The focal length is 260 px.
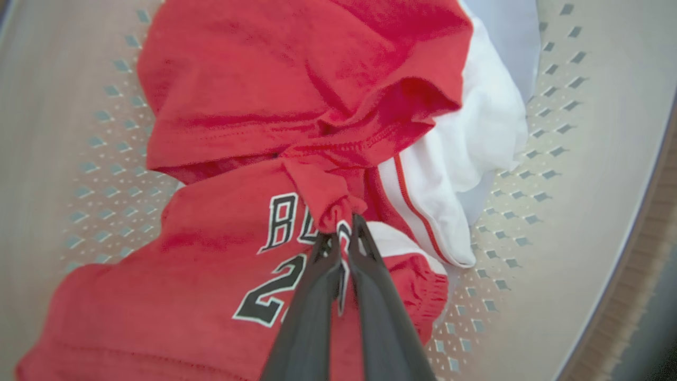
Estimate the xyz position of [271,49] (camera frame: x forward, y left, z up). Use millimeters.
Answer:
(115, 30, 60)

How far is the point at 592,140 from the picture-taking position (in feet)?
0.410

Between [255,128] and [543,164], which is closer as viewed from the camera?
[255,128]

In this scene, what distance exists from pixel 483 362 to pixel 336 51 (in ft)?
0.570

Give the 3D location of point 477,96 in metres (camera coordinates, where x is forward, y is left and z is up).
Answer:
(0.135, -0.074, 0.046)

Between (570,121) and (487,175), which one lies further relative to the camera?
(487,175)

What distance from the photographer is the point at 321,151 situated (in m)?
0.124

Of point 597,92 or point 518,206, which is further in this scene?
point 518,206

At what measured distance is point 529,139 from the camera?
156mm

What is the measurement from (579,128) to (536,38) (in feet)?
0.190

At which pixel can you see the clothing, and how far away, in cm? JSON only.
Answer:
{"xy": [296, 90], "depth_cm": 12.0}

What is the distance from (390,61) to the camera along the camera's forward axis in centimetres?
11.8

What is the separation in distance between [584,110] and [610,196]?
49 mm

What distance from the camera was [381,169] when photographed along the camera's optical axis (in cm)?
14.4

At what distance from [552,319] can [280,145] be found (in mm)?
149

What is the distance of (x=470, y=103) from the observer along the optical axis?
136mm

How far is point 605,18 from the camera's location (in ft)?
0.370

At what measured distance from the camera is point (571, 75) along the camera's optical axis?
5.34 inches
